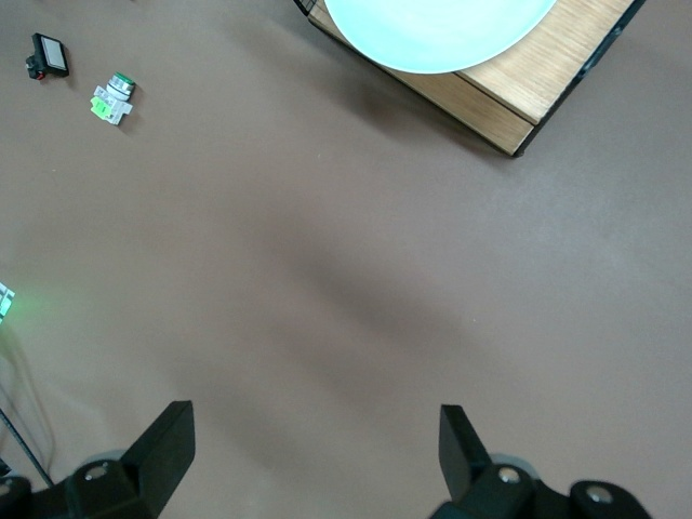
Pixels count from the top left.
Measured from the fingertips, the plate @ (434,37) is 284 millimetres away.
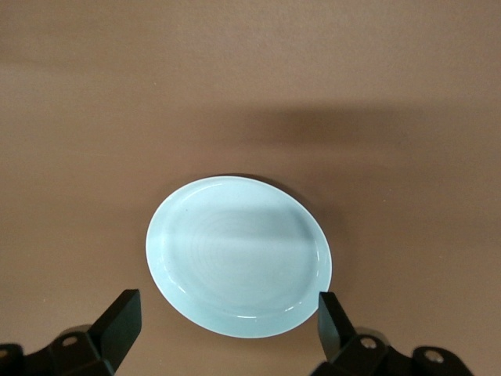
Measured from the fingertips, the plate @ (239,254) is 147 millimetres away.
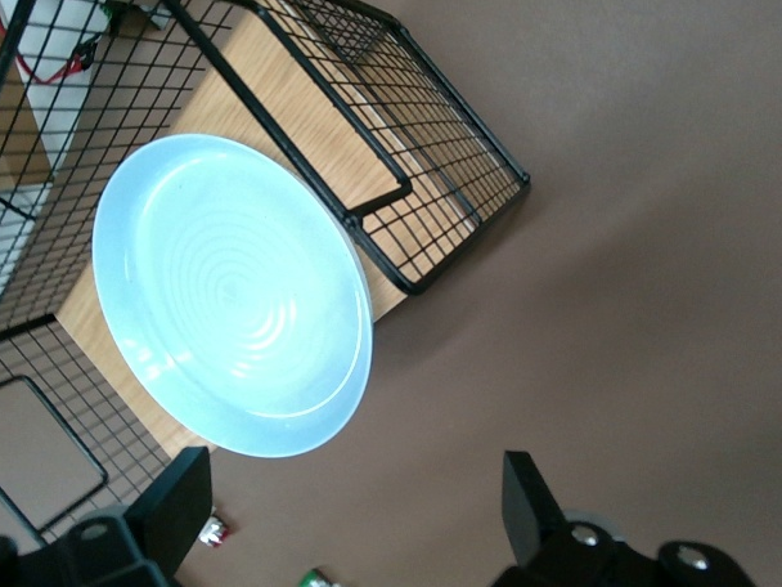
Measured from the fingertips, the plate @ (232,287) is 154 millimetres away.
